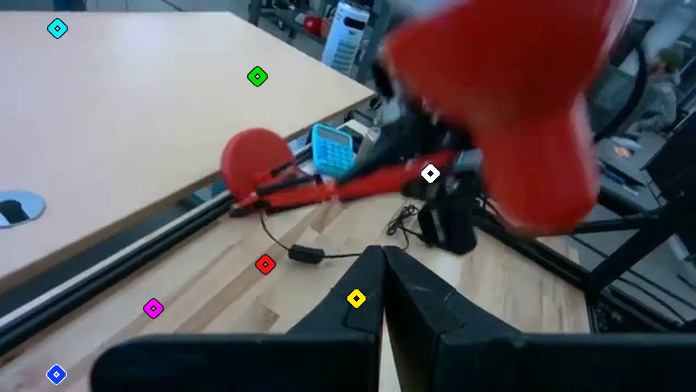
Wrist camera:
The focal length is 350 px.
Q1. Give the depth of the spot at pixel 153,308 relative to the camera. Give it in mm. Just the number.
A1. 459

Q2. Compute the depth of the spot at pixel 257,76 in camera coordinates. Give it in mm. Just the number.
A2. 1095

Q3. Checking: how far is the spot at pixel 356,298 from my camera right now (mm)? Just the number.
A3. 70

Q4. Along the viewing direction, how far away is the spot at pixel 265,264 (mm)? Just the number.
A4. 577

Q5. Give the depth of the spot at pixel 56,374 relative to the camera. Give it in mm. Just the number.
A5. 372

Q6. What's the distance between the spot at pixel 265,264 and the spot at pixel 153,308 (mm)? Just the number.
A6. 172

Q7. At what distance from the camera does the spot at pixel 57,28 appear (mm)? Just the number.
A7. 900

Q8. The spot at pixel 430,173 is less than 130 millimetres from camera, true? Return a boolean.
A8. False

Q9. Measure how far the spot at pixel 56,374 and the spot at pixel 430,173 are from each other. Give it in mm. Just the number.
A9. 441

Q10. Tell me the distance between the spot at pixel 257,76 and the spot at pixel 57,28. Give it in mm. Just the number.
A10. 509

